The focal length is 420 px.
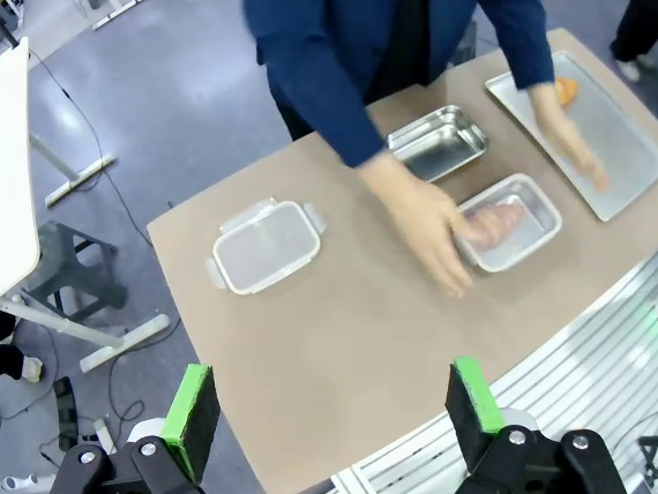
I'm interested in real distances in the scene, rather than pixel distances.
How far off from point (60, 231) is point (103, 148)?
85.3cm

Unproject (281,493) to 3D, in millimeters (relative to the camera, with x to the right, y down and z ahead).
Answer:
(-81, 409, 611)

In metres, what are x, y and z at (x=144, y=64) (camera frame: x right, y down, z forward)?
(-1.154, -1.150, 2.284)

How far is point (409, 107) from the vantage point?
0.861 metres

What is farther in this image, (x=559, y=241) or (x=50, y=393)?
(x=50, y=393)

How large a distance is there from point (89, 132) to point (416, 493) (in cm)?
241.4

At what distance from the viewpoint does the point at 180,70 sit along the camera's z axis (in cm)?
220.5

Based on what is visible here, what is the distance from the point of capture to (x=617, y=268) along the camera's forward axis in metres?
0.684

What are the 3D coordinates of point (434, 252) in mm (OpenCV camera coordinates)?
(158, 7, 612)

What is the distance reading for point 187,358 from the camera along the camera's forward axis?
62.75 inches

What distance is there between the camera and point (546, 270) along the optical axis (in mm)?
701

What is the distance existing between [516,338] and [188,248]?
0.631 m

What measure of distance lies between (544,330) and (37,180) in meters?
2.607

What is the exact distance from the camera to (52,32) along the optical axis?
8.932 feet

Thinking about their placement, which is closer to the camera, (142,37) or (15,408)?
(15,408)

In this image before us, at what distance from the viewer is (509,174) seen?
0.779m

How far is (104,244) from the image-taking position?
1751mm

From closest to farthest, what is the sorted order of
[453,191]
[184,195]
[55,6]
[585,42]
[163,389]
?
1. [453,191]
2. [163,389]
3. [184,195]
4. [585,42]
5. [55,6]

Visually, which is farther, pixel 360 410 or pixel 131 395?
pixel 131 395

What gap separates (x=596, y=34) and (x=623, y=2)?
66.6 cm

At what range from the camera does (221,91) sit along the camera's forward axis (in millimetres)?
2095

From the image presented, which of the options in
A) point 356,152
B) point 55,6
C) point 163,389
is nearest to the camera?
point 356,152

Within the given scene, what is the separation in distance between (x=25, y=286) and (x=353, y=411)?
1.344 m
